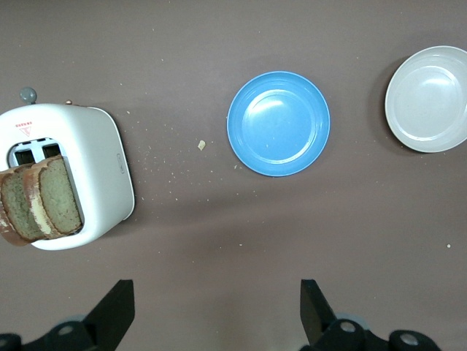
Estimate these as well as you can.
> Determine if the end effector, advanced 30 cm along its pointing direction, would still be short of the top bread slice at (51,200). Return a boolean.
False
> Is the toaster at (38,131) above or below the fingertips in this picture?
Above.
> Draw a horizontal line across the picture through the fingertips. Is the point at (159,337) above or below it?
Below.
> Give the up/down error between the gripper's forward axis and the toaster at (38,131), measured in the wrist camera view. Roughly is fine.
Up 11 cm.
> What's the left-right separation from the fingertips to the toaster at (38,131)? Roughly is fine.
Left 28 cm.
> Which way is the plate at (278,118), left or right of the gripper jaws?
Right.
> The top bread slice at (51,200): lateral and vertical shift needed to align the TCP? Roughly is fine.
Left 23 cm; up 1 cm.
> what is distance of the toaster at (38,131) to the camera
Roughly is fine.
About 40 cm.
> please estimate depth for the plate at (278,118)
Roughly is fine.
About 55 cm.
